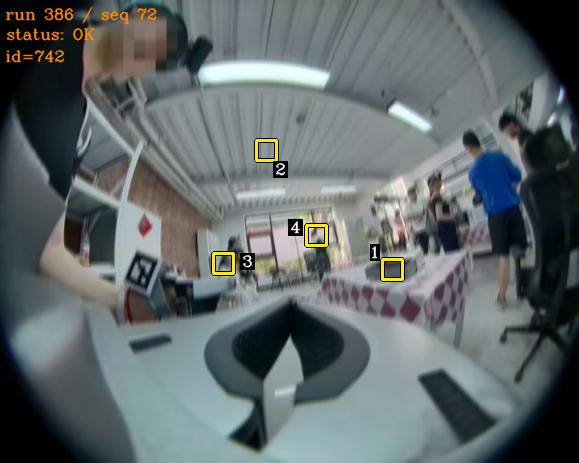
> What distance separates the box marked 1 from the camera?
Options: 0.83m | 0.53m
0.53m
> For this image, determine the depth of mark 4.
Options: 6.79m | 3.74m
3.74m
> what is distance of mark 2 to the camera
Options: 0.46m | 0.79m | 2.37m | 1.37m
2.37m
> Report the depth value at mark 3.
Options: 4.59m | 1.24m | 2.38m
2.38m
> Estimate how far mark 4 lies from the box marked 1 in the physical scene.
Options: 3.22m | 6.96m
3.22m
